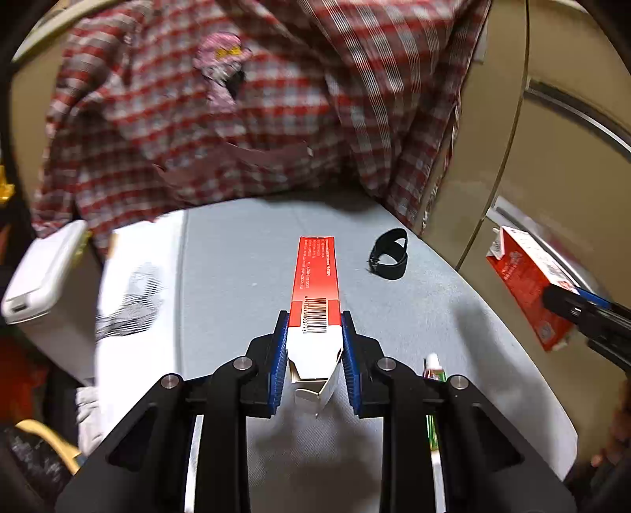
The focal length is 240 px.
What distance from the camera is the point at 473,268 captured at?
304 millimetres

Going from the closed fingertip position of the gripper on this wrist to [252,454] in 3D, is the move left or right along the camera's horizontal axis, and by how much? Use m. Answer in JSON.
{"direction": "left", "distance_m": 0.051}

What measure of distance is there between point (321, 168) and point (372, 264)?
0.738 ft

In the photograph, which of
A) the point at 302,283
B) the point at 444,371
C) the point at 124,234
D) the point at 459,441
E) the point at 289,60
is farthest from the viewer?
the point at 124,234

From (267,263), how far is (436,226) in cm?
26.8

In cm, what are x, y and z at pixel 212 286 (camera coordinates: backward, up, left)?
(-27.9, -3.7, 12.8)

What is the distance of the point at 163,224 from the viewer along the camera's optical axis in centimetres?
36.2

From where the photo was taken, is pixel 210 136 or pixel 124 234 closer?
pixel 124 234

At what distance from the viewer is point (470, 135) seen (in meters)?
0.253

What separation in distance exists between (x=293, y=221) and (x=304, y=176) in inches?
3.88

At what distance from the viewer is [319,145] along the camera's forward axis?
1.196ft

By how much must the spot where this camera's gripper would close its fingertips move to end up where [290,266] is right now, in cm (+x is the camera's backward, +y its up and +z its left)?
(-18.9, 2.2, 3.5)

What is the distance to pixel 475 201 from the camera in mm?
279

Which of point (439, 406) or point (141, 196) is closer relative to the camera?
point (439, 406)

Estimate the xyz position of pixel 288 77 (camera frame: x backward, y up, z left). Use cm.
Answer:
(-28.7, 26.3, 4.1)

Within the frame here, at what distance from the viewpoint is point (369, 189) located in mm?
421

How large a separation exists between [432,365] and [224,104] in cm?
47.2

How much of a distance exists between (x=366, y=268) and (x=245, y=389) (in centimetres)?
27.8

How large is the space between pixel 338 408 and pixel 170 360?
168 mm

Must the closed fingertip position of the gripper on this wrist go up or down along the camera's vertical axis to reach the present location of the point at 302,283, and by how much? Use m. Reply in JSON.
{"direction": "up", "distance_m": 0.020}

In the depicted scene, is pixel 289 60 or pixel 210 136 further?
pixel 210 136

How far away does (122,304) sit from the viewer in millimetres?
231

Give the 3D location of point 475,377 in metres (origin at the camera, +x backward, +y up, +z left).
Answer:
(-0.203, -0.134, -0.175)

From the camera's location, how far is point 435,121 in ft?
0.959

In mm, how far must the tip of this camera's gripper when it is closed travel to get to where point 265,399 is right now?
69

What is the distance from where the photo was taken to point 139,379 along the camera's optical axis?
0.171 meters

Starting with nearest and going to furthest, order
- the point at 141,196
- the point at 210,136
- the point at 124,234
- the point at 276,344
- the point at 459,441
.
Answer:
the point at 459,441, the point at 276,344, the point at 124,234, the point at 210,136, the point at 141,196
